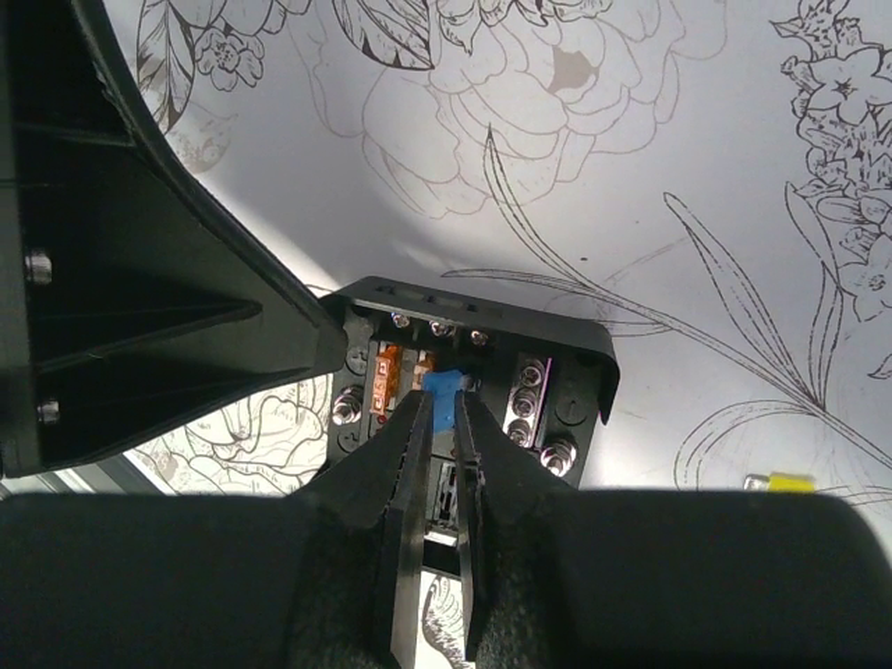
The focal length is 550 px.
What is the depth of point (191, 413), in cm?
12.6
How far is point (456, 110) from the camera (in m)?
0.166
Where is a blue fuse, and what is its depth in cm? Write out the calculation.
Location: (443, 383)
Edges: (444, 372), (451, 429)
Size in the image = √((451 - 444)² + (429 - 372)²) = 57 px
True size ≈ 1.7 cm
Depth = focal length × true size / size in the image = 550 × 1.7 / 57 = 16.4 cm
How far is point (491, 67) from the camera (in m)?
0.161
